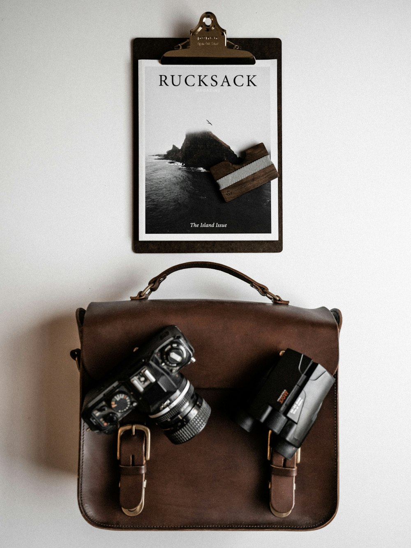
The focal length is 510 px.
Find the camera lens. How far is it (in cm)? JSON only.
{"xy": [183, 415], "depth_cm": 57.6}
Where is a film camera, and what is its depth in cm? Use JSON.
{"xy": [151, 390], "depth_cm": 56.2}
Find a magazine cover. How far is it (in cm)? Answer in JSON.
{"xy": [200, 143], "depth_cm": 71.8}
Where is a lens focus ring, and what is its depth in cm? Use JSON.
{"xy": [192, 424], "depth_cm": 58.0}
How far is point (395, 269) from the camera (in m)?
0.730
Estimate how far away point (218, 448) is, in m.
0.635
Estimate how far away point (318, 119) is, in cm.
73.1
